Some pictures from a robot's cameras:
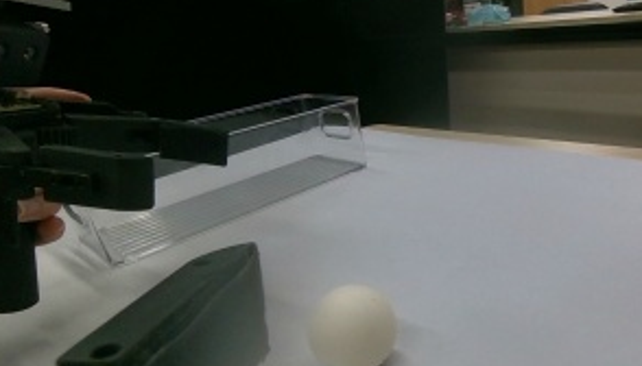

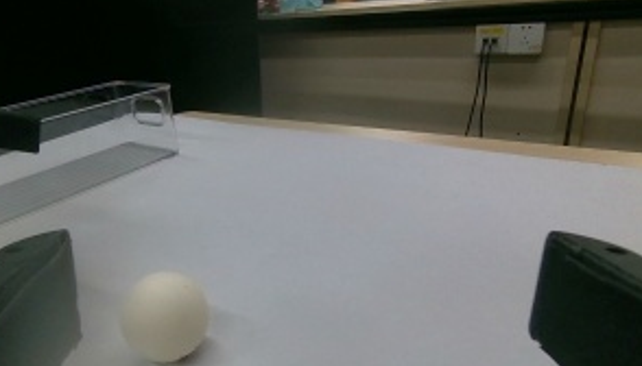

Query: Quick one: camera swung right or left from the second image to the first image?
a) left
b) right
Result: a)
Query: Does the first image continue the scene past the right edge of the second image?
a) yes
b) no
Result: b)
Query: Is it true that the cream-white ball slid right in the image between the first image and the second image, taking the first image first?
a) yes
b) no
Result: b)
